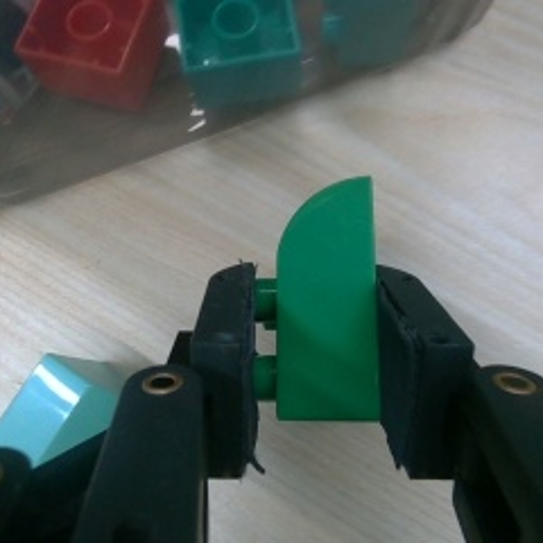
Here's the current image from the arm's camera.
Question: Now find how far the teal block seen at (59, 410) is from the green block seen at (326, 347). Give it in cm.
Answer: 6.0cm

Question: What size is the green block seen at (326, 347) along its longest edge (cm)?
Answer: 4.3cm

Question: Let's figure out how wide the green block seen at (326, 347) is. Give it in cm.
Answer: 1.8cm

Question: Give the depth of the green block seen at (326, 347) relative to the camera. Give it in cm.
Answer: 8.9cm

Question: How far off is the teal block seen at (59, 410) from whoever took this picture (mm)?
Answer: 105mm

